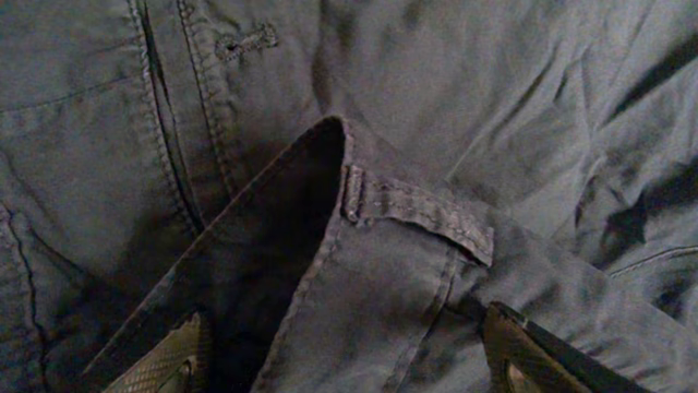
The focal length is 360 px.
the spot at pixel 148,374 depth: 6.7 cm.
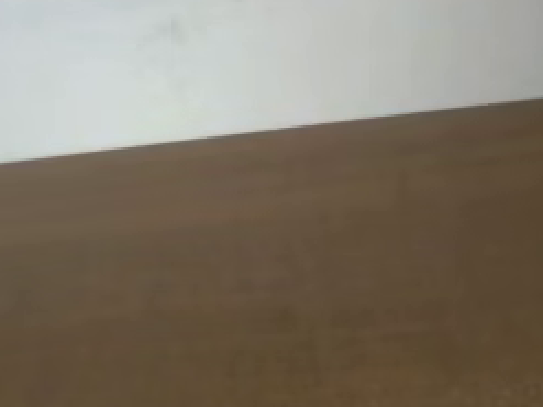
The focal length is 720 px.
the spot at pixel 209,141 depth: 62.4 cm.
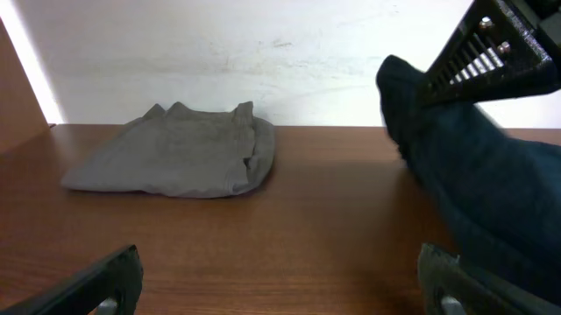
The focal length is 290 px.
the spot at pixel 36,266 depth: 30.0 cm.
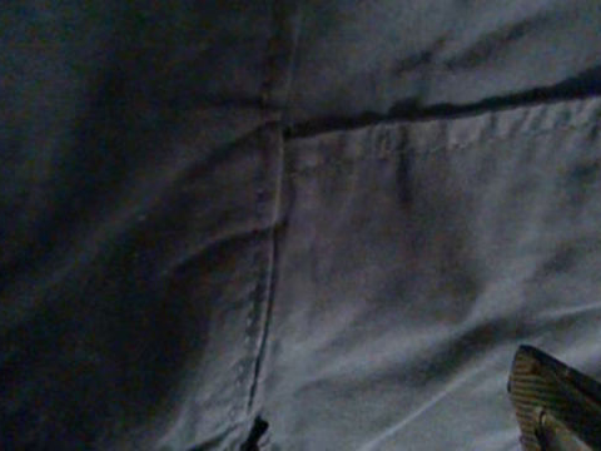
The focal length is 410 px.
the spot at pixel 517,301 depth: 13.0 cm.
